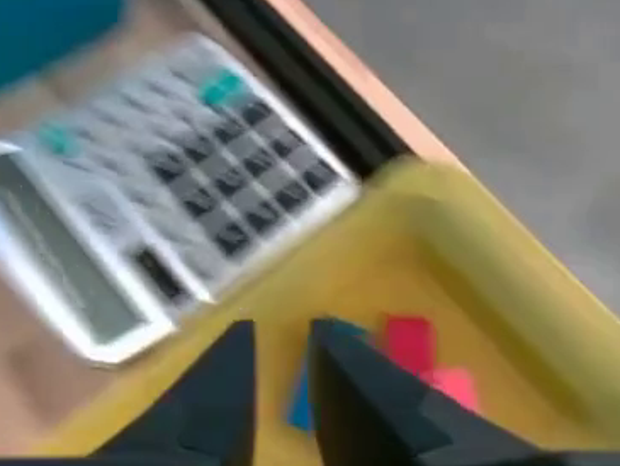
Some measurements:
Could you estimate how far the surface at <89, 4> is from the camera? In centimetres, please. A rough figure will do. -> The camera is 26 cm from the surface at <89, 4>.
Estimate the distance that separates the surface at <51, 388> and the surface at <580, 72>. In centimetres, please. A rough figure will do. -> 116 cm or so.
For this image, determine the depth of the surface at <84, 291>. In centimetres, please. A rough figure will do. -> Looks like 21 cm.
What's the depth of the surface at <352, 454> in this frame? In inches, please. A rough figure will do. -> That's 3 in.
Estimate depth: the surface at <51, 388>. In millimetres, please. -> Maybe 220 mm.
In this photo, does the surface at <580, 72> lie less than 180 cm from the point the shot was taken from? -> yep
